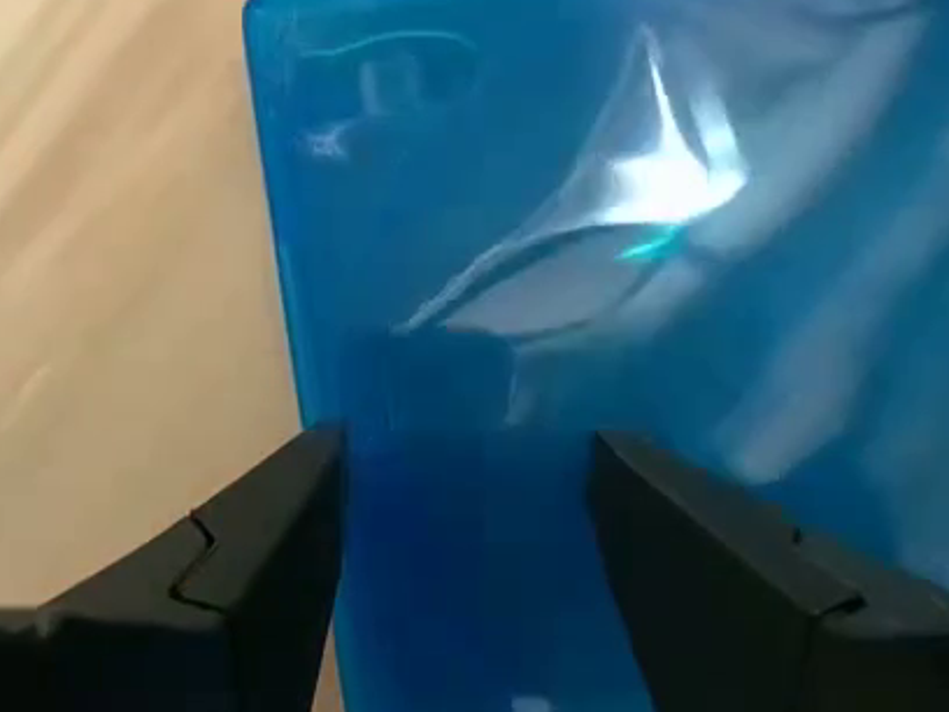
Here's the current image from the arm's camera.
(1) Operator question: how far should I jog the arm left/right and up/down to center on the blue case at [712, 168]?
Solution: Correction is 3.5 cm to the right and 4.0 cm up.
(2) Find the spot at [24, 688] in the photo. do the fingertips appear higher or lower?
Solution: The fingertips are higher in the photo.
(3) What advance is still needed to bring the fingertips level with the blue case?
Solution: 2.0 cm from the fingertips.
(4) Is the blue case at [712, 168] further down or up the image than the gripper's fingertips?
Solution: The blue case at [712, 168] is further up in the image.
